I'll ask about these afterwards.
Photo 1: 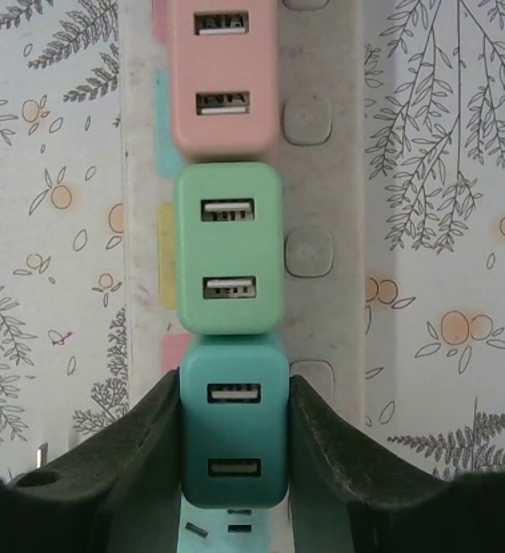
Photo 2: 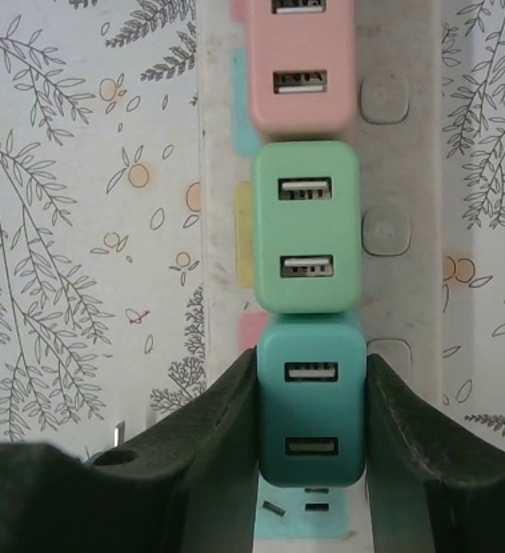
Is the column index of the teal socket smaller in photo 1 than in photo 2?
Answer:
yes
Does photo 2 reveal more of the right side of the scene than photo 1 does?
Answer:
no
